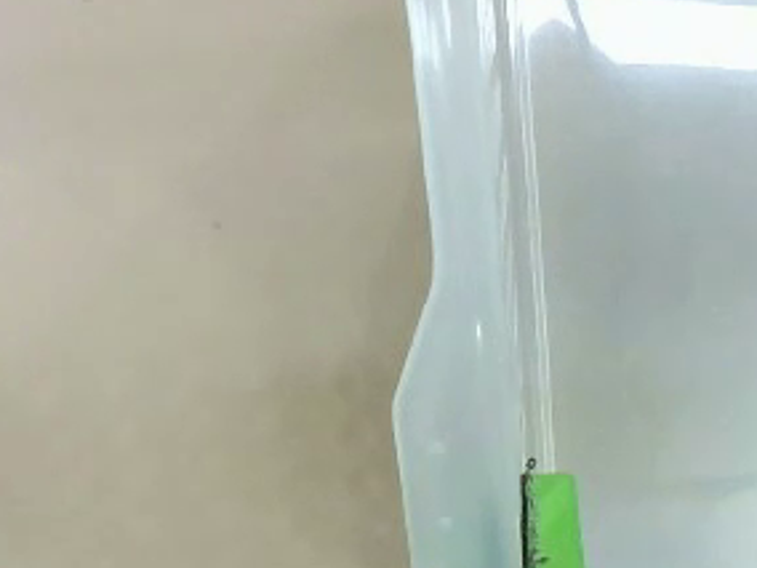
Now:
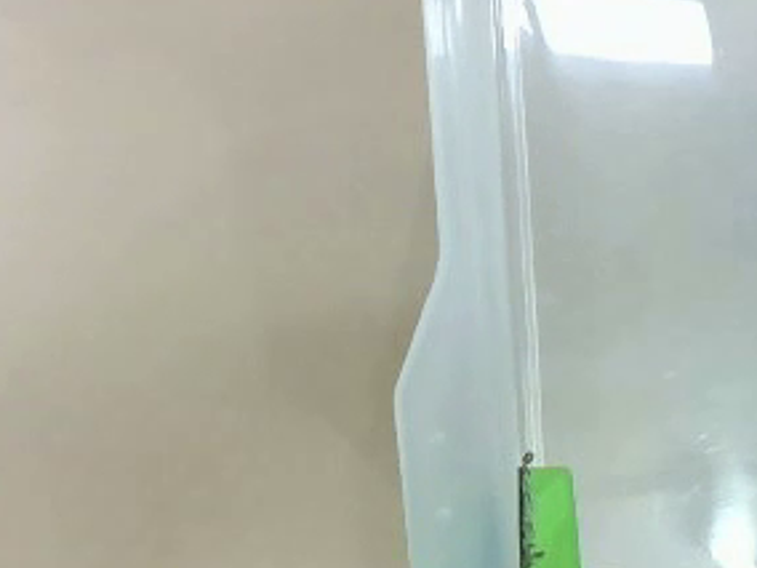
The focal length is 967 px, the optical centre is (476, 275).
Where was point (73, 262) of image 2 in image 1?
out of view
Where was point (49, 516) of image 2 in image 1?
out of view
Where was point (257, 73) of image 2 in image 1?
out of view
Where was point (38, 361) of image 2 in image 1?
out of view
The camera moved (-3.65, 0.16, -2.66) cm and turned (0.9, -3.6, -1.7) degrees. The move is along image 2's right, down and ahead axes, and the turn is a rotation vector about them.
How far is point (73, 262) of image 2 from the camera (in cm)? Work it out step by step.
Match in image 1: out of view, so can't triangulate
Estimated depth ~ 23.2 cm
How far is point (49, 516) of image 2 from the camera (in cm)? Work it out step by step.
Match in image 1: out of view, so can't triangulate
Estimated depth ~ 25.6 cm
